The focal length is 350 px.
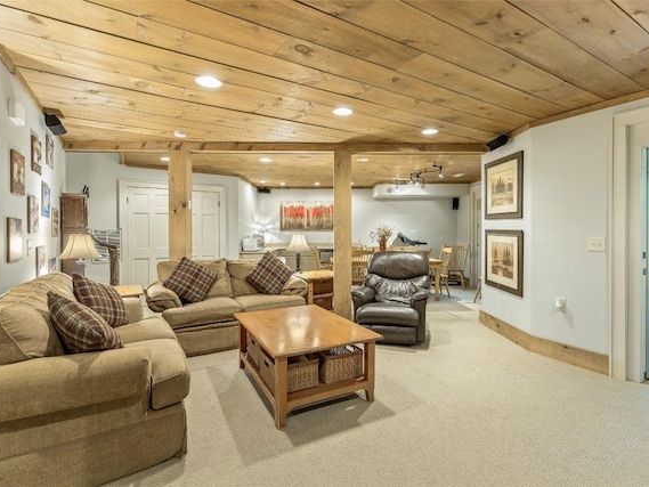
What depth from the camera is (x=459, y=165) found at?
5822mm

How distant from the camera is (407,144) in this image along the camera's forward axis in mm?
4165

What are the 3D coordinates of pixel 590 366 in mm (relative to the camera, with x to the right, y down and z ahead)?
(2295, 1063, 2983)

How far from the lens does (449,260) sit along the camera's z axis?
6792 mm

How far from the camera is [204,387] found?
2.72 m

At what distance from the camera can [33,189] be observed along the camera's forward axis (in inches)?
115

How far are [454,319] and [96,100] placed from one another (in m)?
4.59

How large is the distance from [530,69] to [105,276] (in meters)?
5.58

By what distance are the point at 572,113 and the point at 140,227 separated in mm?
5745

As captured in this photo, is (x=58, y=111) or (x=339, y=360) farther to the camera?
(x=58, y=111)

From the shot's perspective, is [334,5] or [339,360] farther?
[339,360]

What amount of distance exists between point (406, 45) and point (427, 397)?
2.31 m

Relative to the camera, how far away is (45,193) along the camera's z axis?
329cm

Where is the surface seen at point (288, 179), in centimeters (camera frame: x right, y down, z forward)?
(-74, -130, 713)

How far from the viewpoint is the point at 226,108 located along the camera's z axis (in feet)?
9.92

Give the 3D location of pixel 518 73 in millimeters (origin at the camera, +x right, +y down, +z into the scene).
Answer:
(1293, -1133, 2311)

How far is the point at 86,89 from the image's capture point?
2641 millimetres

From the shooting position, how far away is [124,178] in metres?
5.37

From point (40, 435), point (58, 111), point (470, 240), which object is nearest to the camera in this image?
point (40, 435)

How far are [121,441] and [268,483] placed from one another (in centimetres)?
74

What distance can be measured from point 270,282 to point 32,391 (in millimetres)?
2781

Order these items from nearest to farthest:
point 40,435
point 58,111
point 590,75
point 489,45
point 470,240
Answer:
point 40,435 < point 489,45 < point 590,75 < point 58,111 < point 470,240

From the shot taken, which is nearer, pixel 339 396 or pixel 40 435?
pixel 40 435
